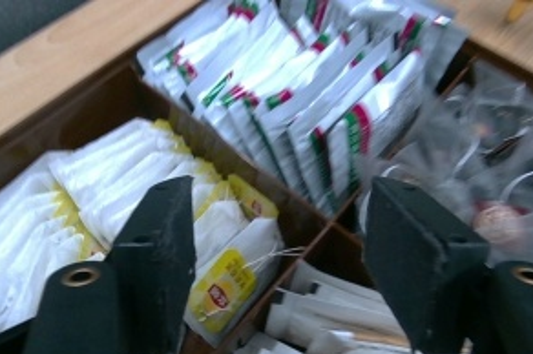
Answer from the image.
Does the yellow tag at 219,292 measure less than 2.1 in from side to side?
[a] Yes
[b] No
a

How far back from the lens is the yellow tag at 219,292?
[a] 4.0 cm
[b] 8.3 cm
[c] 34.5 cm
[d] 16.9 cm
d

